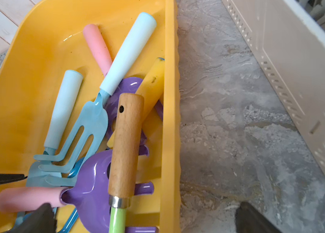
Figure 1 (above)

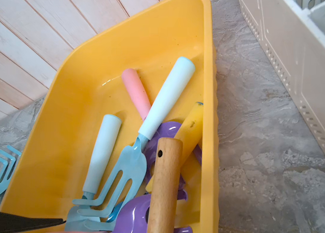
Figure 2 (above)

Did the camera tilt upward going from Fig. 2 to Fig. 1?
no
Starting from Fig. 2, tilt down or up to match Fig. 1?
down
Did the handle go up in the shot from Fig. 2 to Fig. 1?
yes
